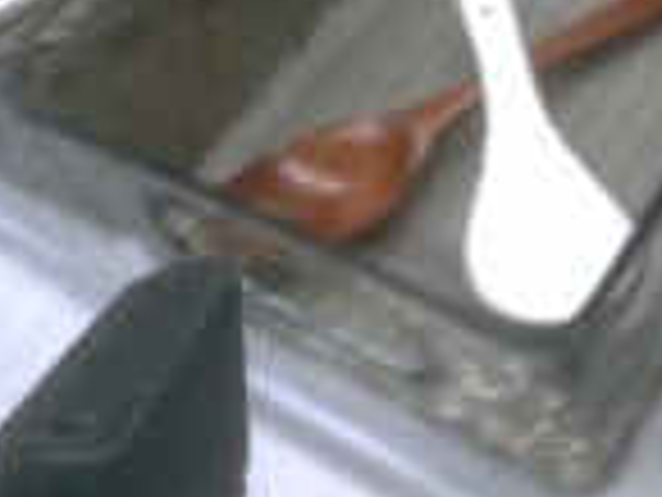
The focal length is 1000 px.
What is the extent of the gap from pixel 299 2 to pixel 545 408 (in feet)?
0.581

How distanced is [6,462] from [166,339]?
0.017m

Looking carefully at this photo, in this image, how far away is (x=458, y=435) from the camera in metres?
0.239

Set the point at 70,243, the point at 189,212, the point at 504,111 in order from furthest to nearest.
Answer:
the point at 70,243 → the point at 504,111 → the point at 189,212

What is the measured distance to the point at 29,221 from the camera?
1.099ft

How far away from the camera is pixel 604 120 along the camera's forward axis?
0.285 meters

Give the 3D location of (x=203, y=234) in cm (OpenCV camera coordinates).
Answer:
(-3.0, -0.3, 24.5)

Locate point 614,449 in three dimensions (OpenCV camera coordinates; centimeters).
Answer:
(6.4, 4.5, 21.8)

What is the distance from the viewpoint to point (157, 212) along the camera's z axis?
250mm

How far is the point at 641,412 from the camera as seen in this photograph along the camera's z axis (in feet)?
0.735

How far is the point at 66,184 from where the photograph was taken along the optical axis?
12.09 inches

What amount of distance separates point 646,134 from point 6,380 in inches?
7.80

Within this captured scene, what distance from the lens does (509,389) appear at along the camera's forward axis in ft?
0.643

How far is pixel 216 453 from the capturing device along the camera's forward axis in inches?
3.58

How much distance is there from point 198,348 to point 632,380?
0.143 meters

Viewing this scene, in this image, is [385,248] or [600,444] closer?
[600,444]

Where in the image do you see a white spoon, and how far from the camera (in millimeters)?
[531,198], 257 millimeters

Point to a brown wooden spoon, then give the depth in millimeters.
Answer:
[390, 157], 280 millimeters

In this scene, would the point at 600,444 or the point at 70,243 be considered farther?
the point at 70,243
